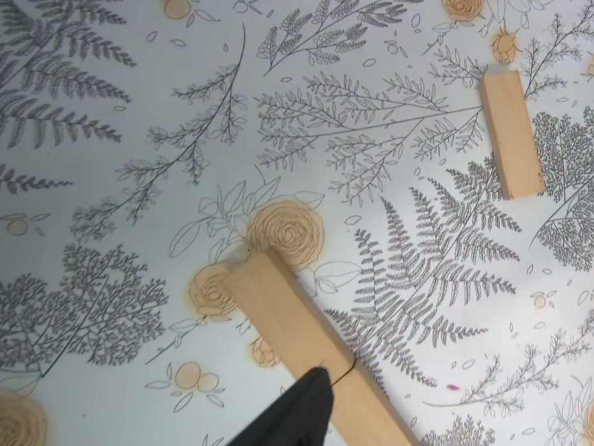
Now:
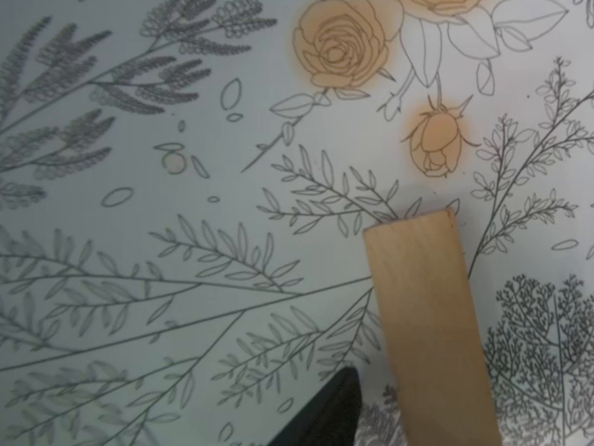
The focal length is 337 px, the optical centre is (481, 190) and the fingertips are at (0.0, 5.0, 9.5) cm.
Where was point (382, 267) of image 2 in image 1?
[491, 91]
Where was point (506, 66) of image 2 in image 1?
[533, 16]
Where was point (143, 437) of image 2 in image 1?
[382, 170]
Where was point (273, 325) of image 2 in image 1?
[436, 125]
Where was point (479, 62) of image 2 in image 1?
[521, 13]
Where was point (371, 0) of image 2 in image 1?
out of view
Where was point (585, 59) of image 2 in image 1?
[568, 15]
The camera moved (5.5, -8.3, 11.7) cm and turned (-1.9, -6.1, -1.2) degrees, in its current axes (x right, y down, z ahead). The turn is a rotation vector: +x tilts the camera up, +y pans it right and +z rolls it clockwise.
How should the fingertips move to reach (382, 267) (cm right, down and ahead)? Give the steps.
Match in image 1: (491, 91)
Lens distortion: small, but non-square pixels can throw off triangulation
Depth by eye ≈ 8.8 cm
Right of the camera = (x - centre x) × depth / focal length = (382 - 481) × 8.8 / 337 = -2.6 cm
Down from the camera = (y - centre y) × depth / focal length = (267 - 190) × 8.8 / 337 = 2.0 cm
Offset = (right, down, depth) - fingertips = (-2.6, 2.0, 8.8) - (0.0, 5.0, 9.5) = (-2.6, -3.0, -0.7) cm
Between the fingers? no
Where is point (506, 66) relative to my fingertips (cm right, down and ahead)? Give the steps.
Match in image 1: (533, 16)
Lens distortion: small
Without the rotation = (533, 16) rotated by (1.9, 6.1, 1.2) degrees = (576, -1)
Shift in x = 576 - 506 = 70 px
Pixels from centre = 576 - 481 = 95 px
Depth = (focal length × move right - pixels from centre × move ahead) / shift = (337 × 5.5 - 95 × 11.7) / 70 = (1853.5 - 1111.5) / 70 = 742 / 70 = 10.6 cm
Right of the camera ≈ 0.8 cm
Down from the camera ≈ -3.7 cm
Offset = (right, down, depth) - fingertips = (0.8, -3.7, 10.6) - (0.0, 5.0, 9.5) = (0.8, -8.7, 1.1) cm
Between the fingers? no
